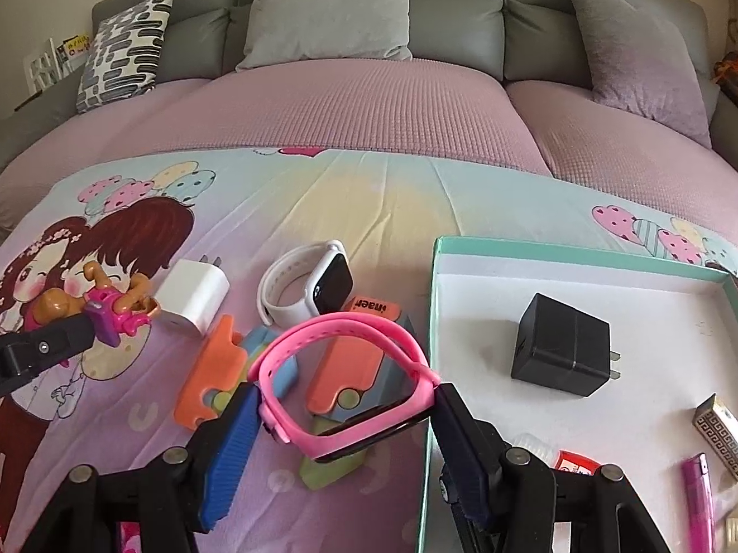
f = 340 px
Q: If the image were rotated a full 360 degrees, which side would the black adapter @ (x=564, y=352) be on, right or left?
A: right
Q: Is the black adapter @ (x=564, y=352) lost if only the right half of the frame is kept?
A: no
